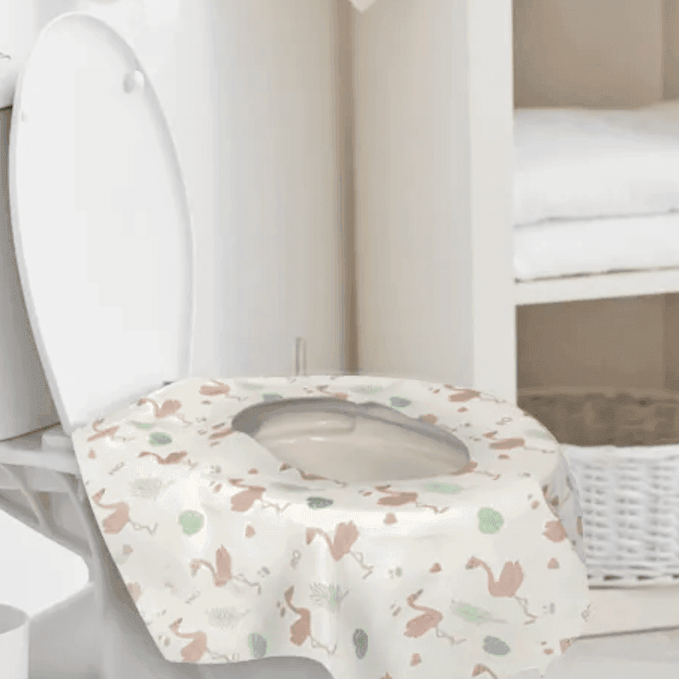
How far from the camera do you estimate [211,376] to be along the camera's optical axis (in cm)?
451

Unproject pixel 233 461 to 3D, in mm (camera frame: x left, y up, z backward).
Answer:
(94, -109, -3624)

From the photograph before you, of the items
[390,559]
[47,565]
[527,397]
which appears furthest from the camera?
[527,397]

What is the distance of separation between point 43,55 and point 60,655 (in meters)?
0.60

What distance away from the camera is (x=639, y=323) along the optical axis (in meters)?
5.55

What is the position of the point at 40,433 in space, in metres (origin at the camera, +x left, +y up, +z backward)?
(0.28, -0.09, -3.75)

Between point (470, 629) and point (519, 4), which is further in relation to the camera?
point (519, 4)

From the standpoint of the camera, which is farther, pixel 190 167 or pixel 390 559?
pixel 190 167

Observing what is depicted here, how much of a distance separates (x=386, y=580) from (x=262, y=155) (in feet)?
5.10

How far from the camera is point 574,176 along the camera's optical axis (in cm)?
468

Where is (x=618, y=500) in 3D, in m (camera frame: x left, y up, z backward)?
(-0.33, -0.19, -4.80)

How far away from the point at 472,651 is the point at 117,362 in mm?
580

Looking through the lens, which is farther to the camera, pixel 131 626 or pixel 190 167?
pixel 190 167

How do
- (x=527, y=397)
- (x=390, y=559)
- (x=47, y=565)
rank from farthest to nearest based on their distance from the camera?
(x=527, y=397), (x=47, y=565), (x=390, y=559)

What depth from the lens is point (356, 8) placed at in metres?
4.95

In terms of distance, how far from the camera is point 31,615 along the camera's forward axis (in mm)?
4068

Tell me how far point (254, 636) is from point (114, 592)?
0.26m

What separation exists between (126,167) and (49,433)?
349 mm

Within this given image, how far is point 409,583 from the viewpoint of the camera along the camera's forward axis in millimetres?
3392

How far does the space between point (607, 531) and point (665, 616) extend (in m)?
0.14

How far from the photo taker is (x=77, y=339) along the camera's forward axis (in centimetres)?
372

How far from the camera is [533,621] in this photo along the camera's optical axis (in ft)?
11.3

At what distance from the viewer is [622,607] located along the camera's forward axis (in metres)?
4.85
